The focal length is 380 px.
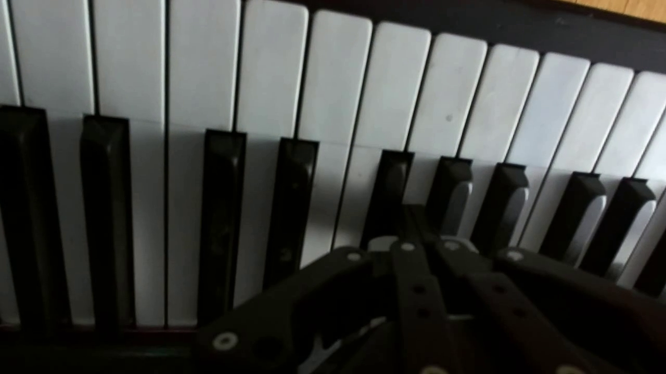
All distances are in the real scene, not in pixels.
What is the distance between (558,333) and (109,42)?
0.152m

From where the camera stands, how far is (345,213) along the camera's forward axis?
0.540 ft

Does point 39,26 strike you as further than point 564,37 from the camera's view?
No

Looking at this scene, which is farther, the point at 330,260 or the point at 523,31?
the point at 523,31

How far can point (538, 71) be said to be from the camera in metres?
0.154

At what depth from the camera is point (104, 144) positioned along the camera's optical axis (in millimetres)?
132

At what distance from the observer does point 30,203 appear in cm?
13.6

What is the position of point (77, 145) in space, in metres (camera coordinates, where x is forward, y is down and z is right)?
(0.138, -0.016, -0.093)

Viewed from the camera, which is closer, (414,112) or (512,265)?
(512,265)

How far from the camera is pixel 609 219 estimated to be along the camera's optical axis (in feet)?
0.610

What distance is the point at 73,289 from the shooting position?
0.520ft

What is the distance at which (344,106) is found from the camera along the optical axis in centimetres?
14.7

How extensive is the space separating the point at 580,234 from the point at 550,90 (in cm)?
6.8

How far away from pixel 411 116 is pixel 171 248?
112mm

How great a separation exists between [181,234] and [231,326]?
0.080 m

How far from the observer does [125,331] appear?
0.545 ft

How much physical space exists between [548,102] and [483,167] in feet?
0.121

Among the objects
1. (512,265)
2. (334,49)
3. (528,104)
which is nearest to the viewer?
(512,265)

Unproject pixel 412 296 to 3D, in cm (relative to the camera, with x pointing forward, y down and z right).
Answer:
(9.3, 2.6, 1.9)

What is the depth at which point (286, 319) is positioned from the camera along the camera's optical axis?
0.302 ft

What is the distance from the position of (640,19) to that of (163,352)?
0.242m

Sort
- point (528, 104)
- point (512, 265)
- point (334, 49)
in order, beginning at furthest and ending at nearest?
point (528, 104)
point (334, 49)
point (512, 265)

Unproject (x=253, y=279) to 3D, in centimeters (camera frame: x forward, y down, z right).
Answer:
(17.0, 4.1, -3.6)
